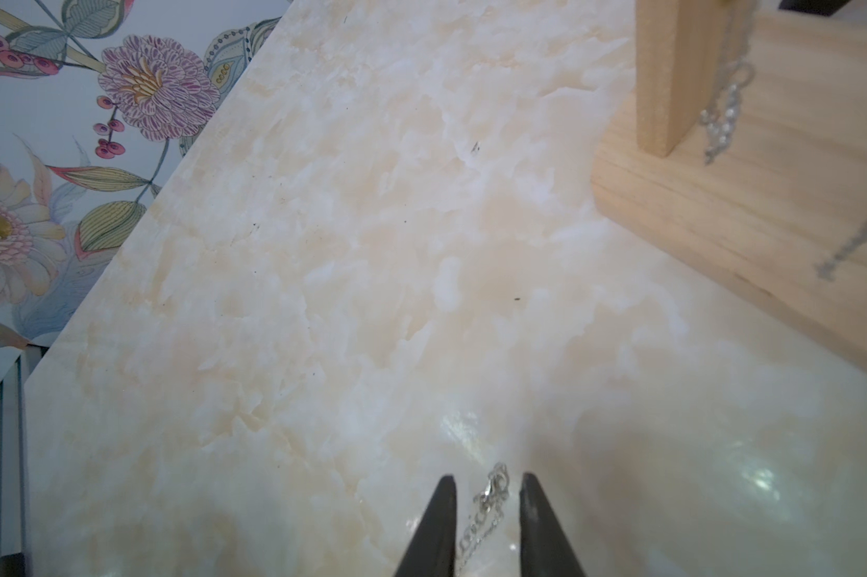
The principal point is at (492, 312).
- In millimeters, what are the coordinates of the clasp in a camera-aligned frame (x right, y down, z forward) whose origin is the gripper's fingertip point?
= [3, 12, 32]
